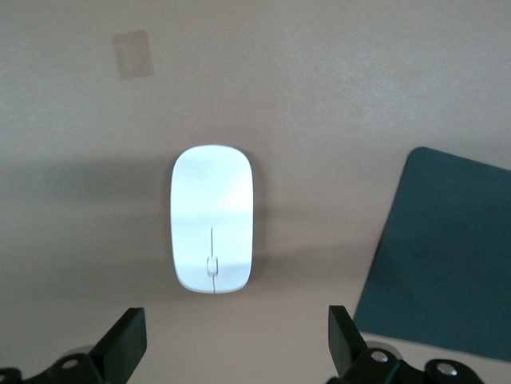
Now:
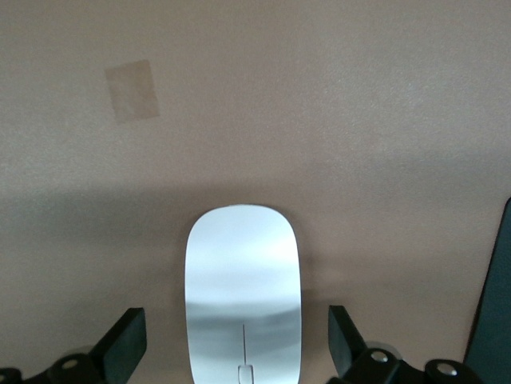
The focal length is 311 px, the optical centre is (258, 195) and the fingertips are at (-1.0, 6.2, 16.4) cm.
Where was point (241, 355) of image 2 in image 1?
[209, 250]
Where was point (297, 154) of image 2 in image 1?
[257, 110]
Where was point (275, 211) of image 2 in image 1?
[239, 152]
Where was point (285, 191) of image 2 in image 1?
[247, 137]
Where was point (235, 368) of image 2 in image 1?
[205, 259]
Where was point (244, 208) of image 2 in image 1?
[216, 148]
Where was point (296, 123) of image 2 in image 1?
[257, 86]
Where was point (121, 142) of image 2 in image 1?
[124, 94]
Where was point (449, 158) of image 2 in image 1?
[369, 119]
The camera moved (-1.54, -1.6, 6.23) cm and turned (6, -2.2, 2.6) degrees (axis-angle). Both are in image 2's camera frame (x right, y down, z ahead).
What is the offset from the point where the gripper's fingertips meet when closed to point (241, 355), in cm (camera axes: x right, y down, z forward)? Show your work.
In image 1: (209, 250)
Lens distortion: small
Without the rotation = (209, 250) rotated by (-6, 2.2, -2.6) degrees = (223, 286)
Parallax in y = 286 - 355 = -69 px
Pixels from centre = 286 - 195 = 91 px
Depth = (focal length · move down - pixels from centre · move ahead) / parallax = (311 · (-1.6) - 91 · 6.23) / (-69) = (-497.6 - 566.93) / (-69) = -1064.53 / (-69) = 15.4 cm
Right of the camera = (x - centre x) · depth / focal length = (241 - 258) · 15.4 / 311 = -0.8 cm
Down from the camera = (y - centre y) · depth / focal length = (355 - 195) · 15.4 / 311 = 7.9 cm
From the fingertips = (right, down, depth) - fingertips = (-0.8, 7.9, 15.4) - (-1.0, 6.2, 16.4) = (0.2, 1.7, -1.0) cm
Between the fingers? maybe
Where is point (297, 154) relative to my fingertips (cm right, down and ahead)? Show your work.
In image 1: (257, 110)
Lens distortion: small
Without the rotation = (257, 110) rotated by (-6, 2.2, -2.6) degrees = (266, 144)
Parallax in x = 266 - 297 = -31 px
Pixels from centre = 266 - 258 = 8 px
Depth = (focal length · move right - pixels from centre · move ahead) / parallax = (311 · (-1.54) - 8 · 6.23) / (-31) = (-478.94 - 49.84) / (-31) = -528.78 / (-31) = 17.1 cm
Right of the camera = (x - centre x) · depth / focal length = (297 - 258) · 17.1 / 311 = 2.1 cm
Down from the camera = (y - centre y) · depth / focal length = (154 - 195) · 17.1 / 311 = -2.3 cm
From the fingertips = (right, down, depth) - fingertips = (2.1, -2.3, 17.1) - (-1.0, 6.2, 16.4) = (3.1, -8.5, 0.7) cm
Between the fingers? no
